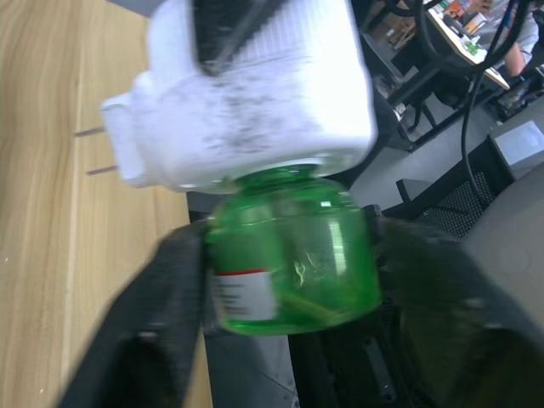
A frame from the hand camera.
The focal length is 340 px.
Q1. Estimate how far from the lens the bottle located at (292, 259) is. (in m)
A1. around 0.083 meters

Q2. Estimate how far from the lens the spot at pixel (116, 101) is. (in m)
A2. around 0.083 meters

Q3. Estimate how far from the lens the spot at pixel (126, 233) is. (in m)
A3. around 0.278 meters

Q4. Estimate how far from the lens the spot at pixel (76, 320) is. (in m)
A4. around 0.227 meters

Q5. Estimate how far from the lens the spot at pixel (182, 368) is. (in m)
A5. around 0.067 meters

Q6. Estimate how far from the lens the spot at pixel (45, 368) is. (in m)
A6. around 0.205 meters

